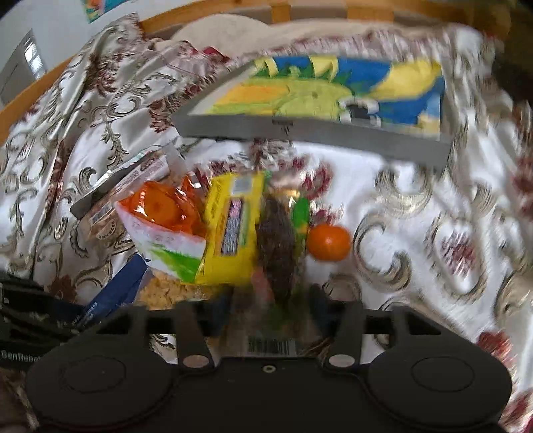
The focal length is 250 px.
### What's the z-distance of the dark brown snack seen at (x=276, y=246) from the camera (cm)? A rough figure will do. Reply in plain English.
Looking through the camera, the dark brown snack seen at (x=276, y=246) is about 17 cm away.

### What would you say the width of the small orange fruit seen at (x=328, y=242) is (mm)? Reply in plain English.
A gripper closing on the small orange fruit seen at (x=328, y=242) needs an opening of about 33 mm.

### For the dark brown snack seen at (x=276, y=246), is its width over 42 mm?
No.

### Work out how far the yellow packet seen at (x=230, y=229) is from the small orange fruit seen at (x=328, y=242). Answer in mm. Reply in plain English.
The straight-line distance between the yellow packet seen at (x=230, y=229) and the small orange fruit seen at (x=328, y=242) is 71 mm.

